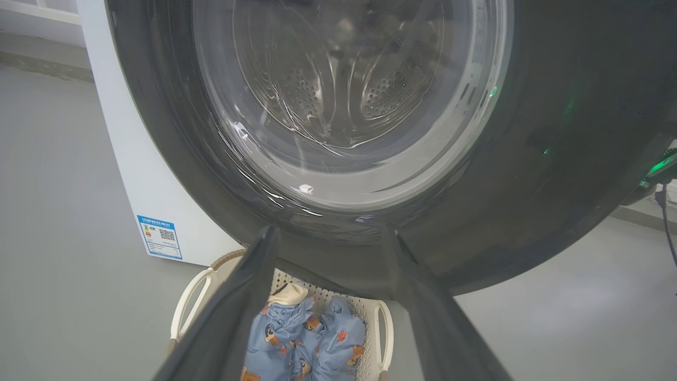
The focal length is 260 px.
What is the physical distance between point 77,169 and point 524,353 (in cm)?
116.4

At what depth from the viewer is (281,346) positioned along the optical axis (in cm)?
39.0

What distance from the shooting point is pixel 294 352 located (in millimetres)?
417

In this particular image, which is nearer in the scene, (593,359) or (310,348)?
(310,348)

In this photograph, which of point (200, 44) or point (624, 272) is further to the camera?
point (624, 272)

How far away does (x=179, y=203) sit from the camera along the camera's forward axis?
41.0 centimetres

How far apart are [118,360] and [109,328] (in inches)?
2.25

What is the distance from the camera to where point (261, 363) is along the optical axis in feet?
1.19

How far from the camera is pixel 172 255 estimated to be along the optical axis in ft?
1.61

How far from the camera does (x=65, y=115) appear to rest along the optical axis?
81.9 cm

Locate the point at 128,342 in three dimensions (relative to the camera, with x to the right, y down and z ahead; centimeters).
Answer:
(-33.2, 25.1, 39.2)

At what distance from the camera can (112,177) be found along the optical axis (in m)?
0.66

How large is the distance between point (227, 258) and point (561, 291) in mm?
890

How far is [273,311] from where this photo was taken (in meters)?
0.39

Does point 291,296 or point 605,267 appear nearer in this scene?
point 291,296

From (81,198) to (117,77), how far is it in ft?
1.54

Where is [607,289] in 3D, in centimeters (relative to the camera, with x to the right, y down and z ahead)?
(84.6, 33.1, 76.7)
